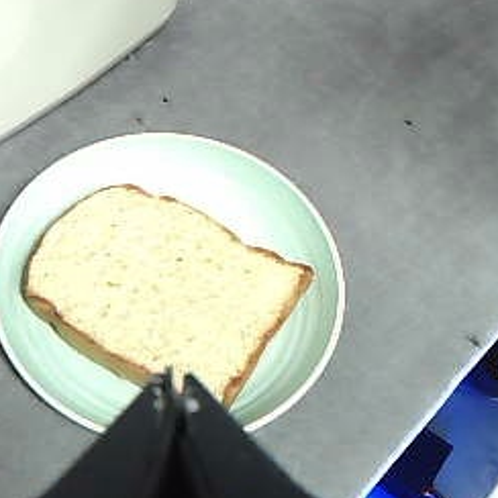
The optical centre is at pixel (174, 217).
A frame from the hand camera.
Q1. Where would the bread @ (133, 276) be in the camera's coordinate system (x right, y down, z forward)? Give x, y, z in inches.
A1. -0.9, 1.3, 21.0

